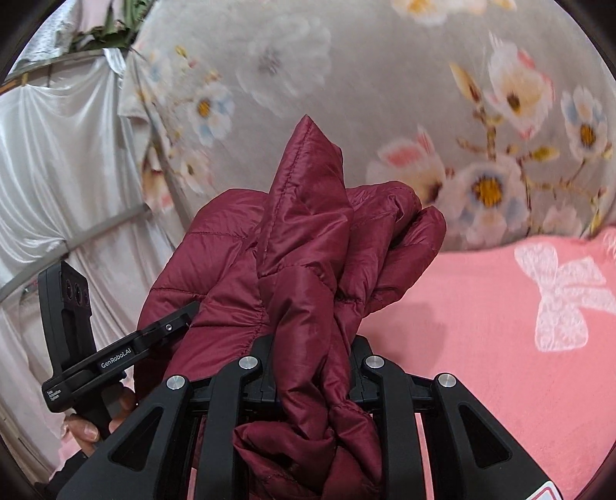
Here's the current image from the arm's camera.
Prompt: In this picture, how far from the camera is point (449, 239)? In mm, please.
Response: Point (449, 239) sits about 466 millimetres away.

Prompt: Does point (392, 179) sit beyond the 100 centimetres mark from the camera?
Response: no

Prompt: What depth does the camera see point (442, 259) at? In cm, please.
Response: Approximately 47.0 centimetres.

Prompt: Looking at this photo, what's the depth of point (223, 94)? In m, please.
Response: 0.422 metres.

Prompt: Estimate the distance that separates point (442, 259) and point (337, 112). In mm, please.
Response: My estimate is 375 millimetres.

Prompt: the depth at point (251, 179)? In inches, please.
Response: It's roughly 21.3 inches from the lens.

